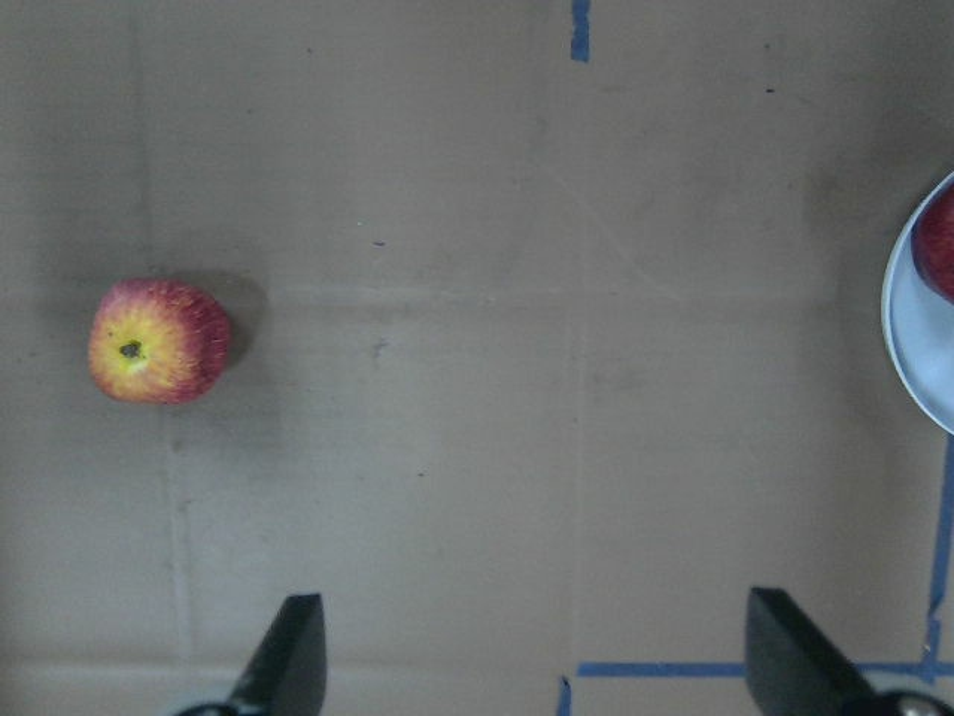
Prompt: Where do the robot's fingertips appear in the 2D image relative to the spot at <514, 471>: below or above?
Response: Below

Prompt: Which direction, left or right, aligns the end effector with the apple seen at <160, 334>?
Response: Left

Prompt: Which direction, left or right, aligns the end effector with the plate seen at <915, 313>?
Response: Right

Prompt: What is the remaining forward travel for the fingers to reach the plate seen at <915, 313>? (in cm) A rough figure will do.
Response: 25 cm

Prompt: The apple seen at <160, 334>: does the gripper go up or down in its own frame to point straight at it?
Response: Up

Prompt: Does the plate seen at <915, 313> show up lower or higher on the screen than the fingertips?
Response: Higher

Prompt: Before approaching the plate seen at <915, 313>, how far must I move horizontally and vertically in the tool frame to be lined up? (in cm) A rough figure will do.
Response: Right: 24 cm and up: 6 cm

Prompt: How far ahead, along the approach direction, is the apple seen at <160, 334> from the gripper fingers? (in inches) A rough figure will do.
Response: 8 in

